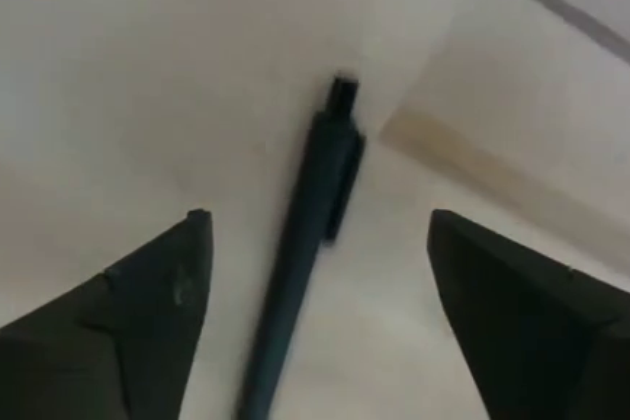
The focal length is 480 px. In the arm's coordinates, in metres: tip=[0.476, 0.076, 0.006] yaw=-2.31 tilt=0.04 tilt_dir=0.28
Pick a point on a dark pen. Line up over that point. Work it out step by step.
Dark pen: pixel (304, 239)
Going straight down, the gripper lands at: (330, 218)
Offset right in the picture ≈ -0.007 m
Offset up in the picture ≈ -0.005 m
Picture right, in the arm's axes = (cos(yaw), sin(yaw)) = (cos(-2.31), sin(-2.31)) = (-0.674, -0.739)
Picture up, in the arm's axes = (-sin(yaw), cos(yaw)) = (0.739, -0.674)
Move = offset right * picture right + offset up * picture up = -0.007 * (-0.674, -0.739) + (-0.005) * (0.739, -0.674) = (0.001, 0.009) m
Target = tip + move = (0.476, 0.076) + (0.001, 0.009) = (0.477, 0.085) m
Distance to move = sqrt(0.001^2 + 0.009^2) = 0.009 m
Lined up before the move (within 0.02 m)? 0.009 < 0.02, so yes
